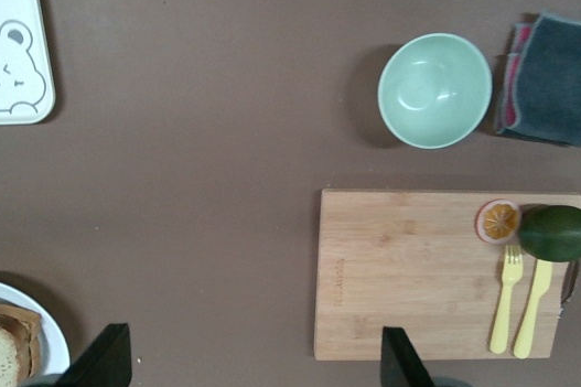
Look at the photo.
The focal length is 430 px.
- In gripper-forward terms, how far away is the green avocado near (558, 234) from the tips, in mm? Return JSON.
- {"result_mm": 306}
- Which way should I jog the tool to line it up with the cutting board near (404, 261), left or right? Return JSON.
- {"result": "right"}
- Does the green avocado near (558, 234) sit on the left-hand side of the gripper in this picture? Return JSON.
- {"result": false}
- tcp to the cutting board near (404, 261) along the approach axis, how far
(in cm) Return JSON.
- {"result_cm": 36.5}
